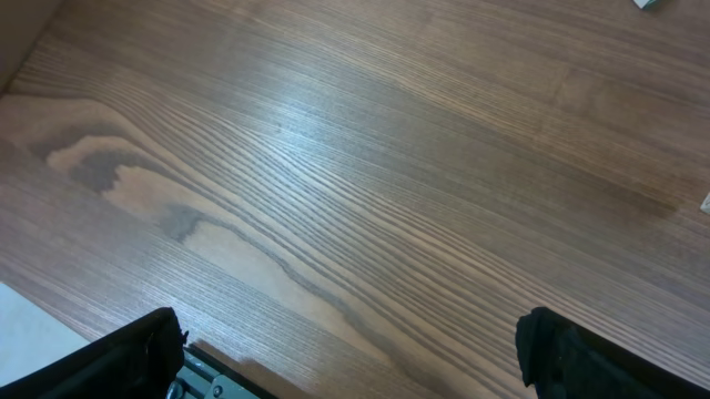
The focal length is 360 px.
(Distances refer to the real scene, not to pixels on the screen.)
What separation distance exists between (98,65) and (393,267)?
46.0cm

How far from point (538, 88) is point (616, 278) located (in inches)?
8.34

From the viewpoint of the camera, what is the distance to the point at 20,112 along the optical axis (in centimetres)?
46.9

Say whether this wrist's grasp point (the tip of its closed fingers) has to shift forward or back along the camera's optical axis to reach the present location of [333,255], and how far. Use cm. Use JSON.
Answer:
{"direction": "forward", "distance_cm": 29.1}

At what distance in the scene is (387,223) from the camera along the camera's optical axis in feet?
1.263

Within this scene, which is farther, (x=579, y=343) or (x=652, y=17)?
(x=652, y=17)

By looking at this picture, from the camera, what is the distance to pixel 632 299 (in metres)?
0.343

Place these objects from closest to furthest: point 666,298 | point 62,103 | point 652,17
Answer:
1. point 666,298
2. point 652,17
3. point 62,103

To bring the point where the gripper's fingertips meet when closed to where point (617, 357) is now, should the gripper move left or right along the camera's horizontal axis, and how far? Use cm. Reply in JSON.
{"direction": "right", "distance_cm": 5.0}

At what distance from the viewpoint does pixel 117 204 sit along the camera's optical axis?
0.427 m

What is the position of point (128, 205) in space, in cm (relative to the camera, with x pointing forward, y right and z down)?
(42.5, -27.2, 0.6)

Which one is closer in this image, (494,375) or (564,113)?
(494,375)

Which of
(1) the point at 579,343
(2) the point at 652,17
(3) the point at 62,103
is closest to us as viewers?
(1) the point at 579,343

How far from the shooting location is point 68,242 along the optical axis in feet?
1.397

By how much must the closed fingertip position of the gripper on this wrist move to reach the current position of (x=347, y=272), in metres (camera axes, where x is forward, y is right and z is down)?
(0.285, -0.008, 0.042)

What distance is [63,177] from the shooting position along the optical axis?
0.443 m

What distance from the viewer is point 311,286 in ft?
1.255

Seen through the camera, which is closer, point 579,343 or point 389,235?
point 579,343

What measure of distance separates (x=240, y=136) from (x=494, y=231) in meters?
0.304

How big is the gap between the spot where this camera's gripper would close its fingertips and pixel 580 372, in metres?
0.052

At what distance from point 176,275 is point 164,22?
0.328 metres

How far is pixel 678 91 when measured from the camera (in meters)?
0.375

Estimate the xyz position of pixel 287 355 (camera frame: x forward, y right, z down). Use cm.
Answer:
(37.2, -7.1, 16.1)

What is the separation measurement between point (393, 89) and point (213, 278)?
293 mm

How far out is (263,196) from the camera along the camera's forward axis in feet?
1.336

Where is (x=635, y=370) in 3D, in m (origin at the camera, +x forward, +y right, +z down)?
(0.062, 0.049, 0.030)
